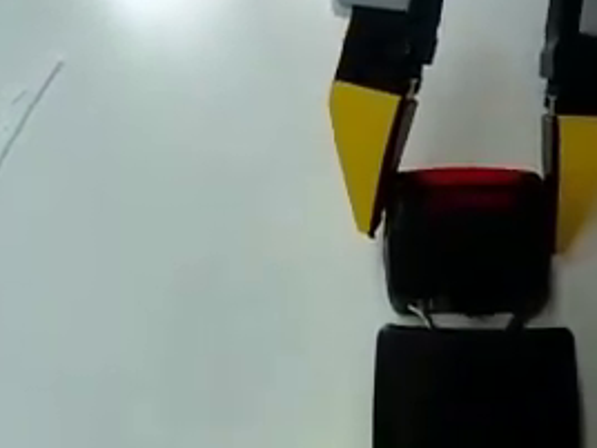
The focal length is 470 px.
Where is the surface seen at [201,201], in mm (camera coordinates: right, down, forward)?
(-40, -10, 192)

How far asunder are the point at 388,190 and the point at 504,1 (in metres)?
0.166

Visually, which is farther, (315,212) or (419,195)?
(315,212)

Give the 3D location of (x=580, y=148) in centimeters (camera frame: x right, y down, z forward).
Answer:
(7.5, -2.3, 11.2)

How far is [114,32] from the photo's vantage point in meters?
0.326

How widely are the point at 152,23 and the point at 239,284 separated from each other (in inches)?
9.38

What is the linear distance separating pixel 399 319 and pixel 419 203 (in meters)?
0.036

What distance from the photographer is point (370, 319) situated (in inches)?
5.64

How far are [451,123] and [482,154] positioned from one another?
21 millimetres

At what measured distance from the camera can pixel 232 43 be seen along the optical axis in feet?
0.846

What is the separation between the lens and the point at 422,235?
0.426 feet

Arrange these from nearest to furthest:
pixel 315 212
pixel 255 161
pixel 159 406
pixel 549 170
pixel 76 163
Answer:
pixel 549 170 → pixel 159 406 → pixel 315 212 → pixel 255 161 → pixel 76 163

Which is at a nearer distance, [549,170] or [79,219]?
[549,170]

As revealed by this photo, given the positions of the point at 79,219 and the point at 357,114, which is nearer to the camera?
the point at 357,114

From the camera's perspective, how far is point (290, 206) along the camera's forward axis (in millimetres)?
177

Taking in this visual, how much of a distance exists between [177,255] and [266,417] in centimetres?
7.4

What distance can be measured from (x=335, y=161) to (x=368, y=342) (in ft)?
0.245

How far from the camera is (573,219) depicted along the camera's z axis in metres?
0.121

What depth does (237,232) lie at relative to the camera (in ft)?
0.582

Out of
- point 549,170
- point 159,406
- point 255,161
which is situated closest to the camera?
point 549,170

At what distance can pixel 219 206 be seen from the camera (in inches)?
7.38

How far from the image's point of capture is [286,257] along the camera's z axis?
16.5 centimetres

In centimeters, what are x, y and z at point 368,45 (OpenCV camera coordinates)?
(1.7, -5.0, 12.5)
